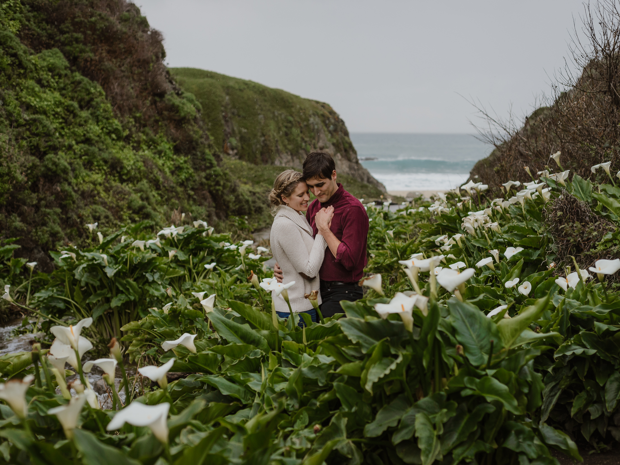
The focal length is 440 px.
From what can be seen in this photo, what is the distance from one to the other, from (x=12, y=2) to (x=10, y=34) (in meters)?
1.43

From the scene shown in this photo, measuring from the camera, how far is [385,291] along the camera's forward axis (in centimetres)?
531

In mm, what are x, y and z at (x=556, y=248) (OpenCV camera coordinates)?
(2051, 134, 3609)

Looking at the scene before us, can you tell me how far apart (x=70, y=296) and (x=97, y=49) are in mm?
7980

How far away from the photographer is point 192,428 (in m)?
1.71

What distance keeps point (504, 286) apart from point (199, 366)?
207cm

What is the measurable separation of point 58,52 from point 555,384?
1061cm

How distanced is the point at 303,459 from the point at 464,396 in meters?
0.69

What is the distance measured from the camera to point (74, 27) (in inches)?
394

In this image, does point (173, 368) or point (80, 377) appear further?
point (173, 368)

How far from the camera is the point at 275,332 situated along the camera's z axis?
2.52 meters

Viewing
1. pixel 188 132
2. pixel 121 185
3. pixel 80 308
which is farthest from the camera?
pixel 188 132

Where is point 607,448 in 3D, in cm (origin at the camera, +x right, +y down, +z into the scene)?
(147, 107, 214)

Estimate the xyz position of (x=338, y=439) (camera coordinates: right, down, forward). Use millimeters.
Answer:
(107, 762, 1610)

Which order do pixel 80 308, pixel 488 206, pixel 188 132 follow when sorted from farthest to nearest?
1. pixel 188 132
2. pixel 488 206
3. pixel 80 308

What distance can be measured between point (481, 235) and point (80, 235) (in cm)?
632

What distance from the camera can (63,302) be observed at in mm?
4545

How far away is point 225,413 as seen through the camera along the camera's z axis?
6.50 ft

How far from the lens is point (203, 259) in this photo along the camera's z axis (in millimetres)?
5442

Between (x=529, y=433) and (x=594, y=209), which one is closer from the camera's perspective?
(x=529, y=433)

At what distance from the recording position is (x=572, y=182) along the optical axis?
4020 mm

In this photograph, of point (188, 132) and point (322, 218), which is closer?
point (322, 218)

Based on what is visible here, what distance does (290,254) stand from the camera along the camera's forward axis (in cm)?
316
